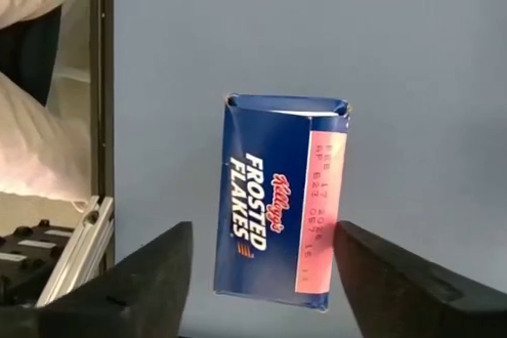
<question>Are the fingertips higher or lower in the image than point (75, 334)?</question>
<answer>Higher.</answer>
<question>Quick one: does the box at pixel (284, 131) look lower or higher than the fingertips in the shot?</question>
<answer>Higher.</answer>
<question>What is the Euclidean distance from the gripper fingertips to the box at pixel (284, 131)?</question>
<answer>About 3.6 centimetres.</answer>
